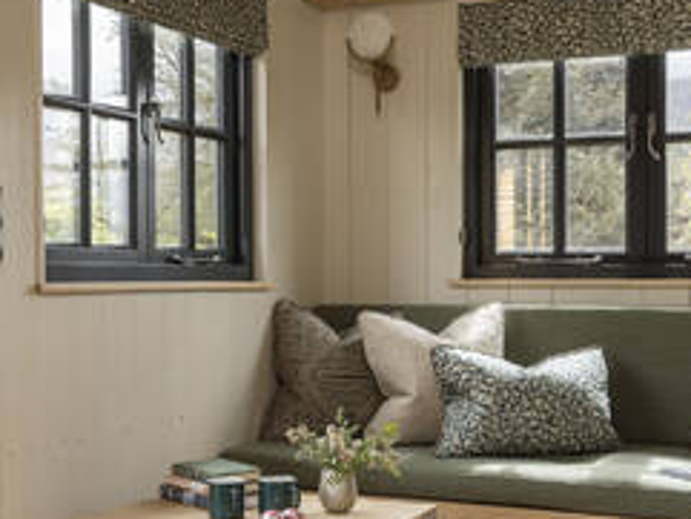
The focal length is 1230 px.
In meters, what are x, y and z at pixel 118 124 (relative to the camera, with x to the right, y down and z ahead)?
(-0.64, -0.38, 3.42)

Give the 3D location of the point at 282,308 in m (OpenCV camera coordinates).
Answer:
(-0.21, 0.16, 4.04)

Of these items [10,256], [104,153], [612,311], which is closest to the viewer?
[10,256]

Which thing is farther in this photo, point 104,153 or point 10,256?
point 104,153

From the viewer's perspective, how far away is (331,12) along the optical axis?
4492 mm

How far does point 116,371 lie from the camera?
10.5 ft

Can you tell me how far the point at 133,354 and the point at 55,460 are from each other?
427mm

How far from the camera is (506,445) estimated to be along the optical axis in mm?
3540

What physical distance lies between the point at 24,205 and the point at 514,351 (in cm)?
181

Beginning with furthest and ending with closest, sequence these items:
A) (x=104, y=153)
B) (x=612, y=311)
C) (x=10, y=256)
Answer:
1. (x=612, y=311)
2. (x=104, y=153)
3. (x=10, y=256)

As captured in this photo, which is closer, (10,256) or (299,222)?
(10,256)

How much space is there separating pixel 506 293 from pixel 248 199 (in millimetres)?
951

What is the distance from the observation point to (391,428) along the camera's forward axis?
321 cm

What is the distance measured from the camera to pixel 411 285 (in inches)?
173

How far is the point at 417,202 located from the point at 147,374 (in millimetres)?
1414

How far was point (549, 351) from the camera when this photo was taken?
13.1 feet

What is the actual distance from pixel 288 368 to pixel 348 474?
98cm

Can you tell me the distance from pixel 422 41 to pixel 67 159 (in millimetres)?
1667

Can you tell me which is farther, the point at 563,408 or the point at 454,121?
the point at 454,121

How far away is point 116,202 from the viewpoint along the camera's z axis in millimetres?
3407

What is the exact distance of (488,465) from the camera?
3.43 meters

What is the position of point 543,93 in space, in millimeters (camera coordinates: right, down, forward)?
(671, -569, 4296)

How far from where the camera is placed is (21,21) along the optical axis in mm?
2862
